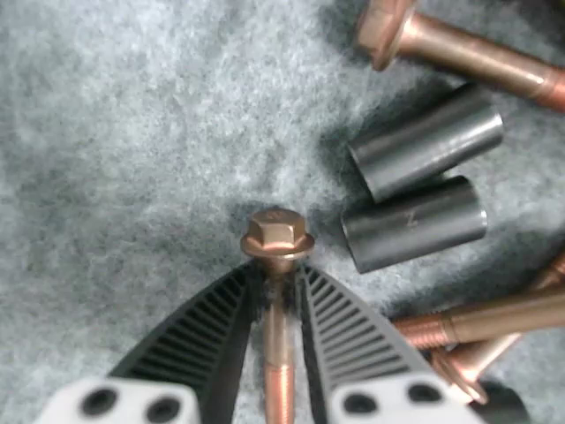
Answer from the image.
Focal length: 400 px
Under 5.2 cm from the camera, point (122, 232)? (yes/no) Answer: No.
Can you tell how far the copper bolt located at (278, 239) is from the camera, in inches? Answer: About 4.1 in.
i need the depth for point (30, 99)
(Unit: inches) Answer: About 4.6 in.
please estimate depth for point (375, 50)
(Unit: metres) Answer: About 0.096 m.
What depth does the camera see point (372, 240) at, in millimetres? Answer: About 103 mm.
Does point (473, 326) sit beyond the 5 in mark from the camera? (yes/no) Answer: No.
